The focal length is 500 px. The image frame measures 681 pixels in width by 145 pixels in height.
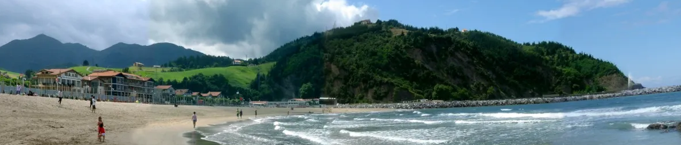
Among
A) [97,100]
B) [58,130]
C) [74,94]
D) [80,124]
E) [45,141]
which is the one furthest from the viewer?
[74,94]

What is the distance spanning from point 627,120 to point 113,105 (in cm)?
4337

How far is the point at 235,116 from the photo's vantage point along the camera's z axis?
5919cm

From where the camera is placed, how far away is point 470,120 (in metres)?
33.6

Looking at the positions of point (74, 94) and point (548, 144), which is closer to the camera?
point (548, 144)

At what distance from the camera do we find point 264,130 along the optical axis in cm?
2961

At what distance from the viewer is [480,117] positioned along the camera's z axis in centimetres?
3917

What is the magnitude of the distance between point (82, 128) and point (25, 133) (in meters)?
5.87

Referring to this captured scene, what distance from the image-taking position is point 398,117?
48.7 metres

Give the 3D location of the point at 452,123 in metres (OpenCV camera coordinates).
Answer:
(7.02, 3.18, 30.64)

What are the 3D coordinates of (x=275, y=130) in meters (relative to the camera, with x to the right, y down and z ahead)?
(-3.65, 3.39, 29.29)

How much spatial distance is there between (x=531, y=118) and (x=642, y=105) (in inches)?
969

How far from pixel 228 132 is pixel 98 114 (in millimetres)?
11962

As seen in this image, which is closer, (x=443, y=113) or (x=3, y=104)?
(x=3, y=104)

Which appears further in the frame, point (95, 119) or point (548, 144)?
point (95, 119)

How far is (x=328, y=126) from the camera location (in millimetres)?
33089

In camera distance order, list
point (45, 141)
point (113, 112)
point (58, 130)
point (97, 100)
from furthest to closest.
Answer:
point (97, 100)
point (113, 112)
point (58, 130)
point (45, 141)

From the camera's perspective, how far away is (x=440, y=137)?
20.2 meters

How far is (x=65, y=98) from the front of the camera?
52.1m

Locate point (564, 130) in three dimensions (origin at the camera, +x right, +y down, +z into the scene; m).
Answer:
(9.62, 2.51, 20.77)

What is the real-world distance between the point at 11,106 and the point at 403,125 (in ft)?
72.4

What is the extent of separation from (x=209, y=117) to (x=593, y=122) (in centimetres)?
3974

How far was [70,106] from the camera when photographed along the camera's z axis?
37117mm
